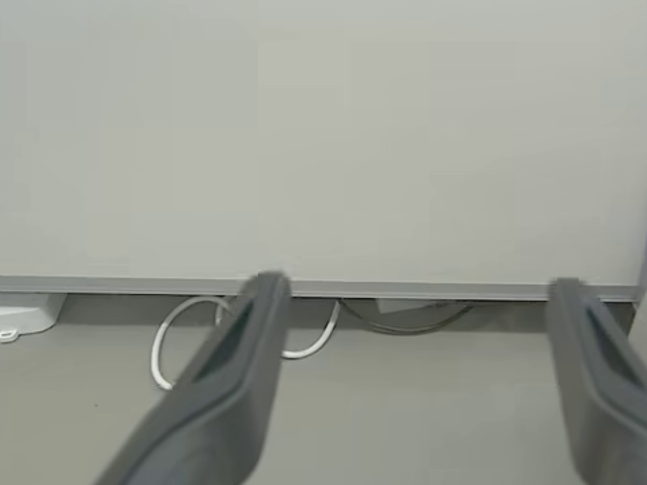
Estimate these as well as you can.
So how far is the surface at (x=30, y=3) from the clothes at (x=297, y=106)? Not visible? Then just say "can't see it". can't see it
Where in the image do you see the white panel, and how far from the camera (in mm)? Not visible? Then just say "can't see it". (x=175, y=26), 582 mm
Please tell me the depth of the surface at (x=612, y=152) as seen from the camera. About 565 mm.
